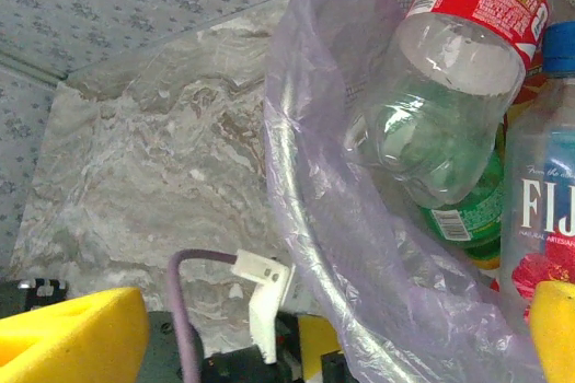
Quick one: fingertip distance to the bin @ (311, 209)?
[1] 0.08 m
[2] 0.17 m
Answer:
1
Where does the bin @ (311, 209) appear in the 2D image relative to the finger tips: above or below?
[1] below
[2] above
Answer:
2
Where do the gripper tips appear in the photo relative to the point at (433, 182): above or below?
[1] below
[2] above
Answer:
1
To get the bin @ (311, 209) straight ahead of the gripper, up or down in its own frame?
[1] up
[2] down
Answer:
2
